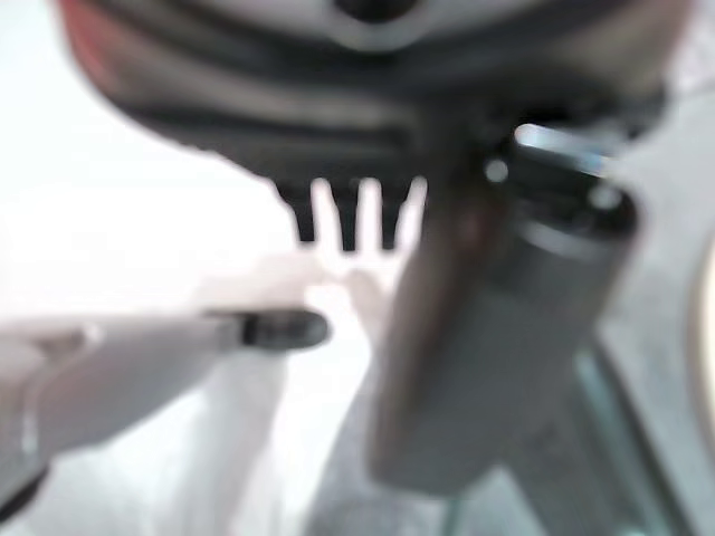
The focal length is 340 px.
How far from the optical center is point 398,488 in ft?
0.306

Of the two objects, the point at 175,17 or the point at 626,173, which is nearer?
the point at 175,17

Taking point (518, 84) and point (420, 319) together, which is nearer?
point (518, 84)

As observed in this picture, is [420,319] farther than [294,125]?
Yes

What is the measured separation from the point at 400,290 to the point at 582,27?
59 millimetres

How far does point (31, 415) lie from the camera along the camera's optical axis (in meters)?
0.140

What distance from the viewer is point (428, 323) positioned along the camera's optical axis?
0.067m

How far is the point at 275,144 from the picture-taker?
0.055m

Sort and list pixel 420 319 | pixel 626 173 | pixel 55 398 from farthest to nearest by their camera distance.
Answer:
1. pixel 626 173
2. pixel 55 398
3. pixel 420 319

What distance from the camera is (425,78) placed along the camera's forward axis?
43mm

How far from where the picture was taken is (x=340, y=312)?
47.1cm

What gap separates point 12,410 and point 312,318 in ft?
1.064

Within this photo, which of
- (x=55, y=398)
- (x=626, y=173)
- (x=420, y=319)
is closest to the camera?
(x=420, y=319)

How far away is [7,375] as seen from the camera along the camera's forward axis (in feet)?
0.454

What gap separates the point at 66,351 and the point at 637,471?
0.862 feet

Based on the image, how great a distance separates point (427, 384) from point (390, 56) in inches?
2.43

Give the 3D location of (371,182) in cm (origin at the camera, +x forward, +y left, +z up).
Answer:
(6.9, 0.0, 2.0)

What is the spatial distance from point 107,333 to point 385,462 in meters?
0.199

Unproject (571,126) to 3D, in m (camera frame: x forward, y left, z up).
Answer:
(0.046, -0.027, 0.021)

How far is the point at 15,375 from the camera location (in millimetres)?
141

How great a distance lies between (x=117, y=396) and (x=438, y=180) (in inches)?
8.60

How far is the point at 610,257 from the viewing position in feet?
0.143

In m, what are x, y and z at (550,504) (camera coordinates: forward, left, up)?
(0.128, -0.067, -0.085)
